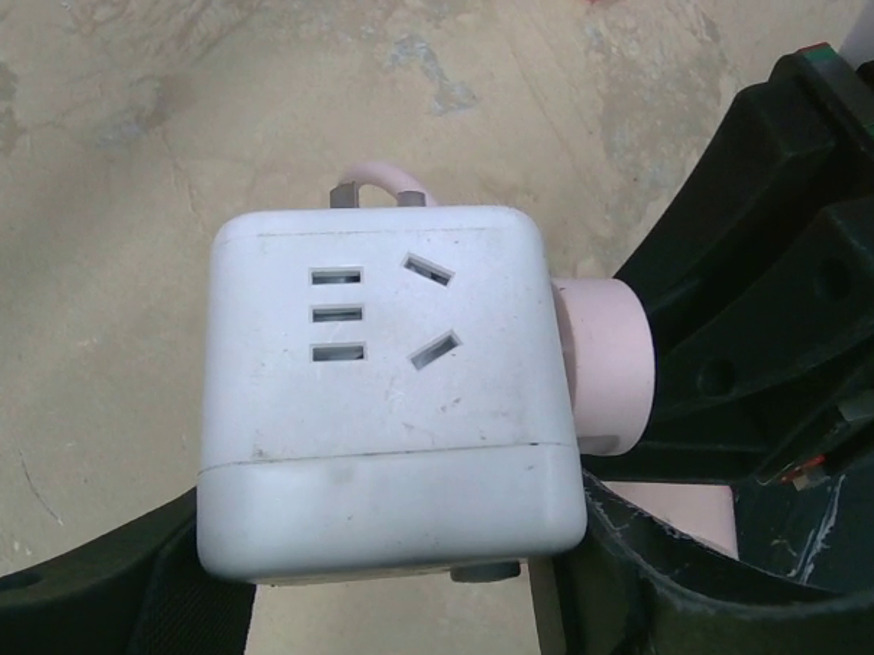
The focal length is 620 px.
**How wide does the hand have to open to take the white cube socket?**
5.6 cm.

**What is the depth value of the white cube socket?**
8.9 cm.

